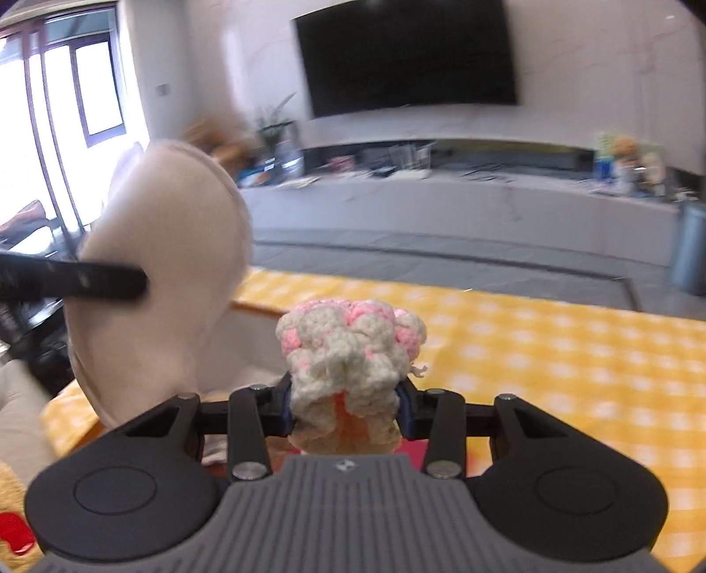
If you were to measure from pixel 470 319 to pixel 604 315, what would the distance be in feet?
0.735

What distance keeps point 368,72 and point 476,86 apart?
0.567m

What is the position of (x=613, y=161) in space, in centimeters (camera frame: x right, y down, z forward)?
(130.9, -67.8, 112.9)

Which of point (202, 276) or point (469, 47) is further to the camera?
point (469, 47)

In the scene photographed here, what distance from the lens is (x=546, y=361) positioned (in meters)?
0.361

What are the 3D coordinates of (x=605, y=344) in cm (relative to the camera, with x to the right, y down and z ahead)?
(35.6, 6.4, 35.2)

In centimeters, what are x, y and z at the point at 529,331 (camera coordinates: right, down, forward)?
(25.3, 4.7, 41.0)

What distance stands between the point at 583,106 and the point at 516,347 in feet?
5.048

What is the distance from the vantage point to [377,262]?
1507 mm

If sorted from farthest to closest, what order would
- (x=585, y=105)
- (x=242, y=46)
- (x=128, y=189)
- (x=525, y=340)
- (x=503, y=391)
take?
1. (x=242, y=46)
2. (x=585, y=105)
3. (x=525, y=340)
4. (x=503, y=391)
5. (x=128, y=189)

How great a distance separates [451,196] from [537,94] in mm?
728

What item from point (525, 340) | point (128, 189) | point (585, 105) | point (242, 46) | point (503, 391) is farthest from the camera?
point (242, 46)

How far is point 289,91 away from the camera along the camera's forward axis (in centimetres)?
176.2

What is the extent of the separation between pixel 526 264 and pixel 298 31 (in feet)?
5.736

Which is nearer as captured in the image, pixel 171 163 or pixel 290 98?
pixel 171 163

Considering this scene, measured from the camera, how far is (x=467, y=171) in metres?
1.536

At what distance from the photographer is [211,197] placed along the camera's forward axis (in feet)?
0.510

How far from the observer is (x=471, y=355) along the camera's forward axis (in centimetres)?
40.0

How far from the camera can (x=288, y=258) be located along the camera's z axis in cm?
172.4

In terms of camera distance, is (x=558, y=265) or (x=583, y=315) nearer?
(x=583, y=315)

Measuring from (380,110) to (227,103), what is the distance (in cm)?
119.7

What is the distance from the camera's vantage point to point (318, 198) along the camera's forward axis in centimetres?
186.0

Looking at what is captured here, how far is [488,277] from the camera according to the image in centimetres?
125.6
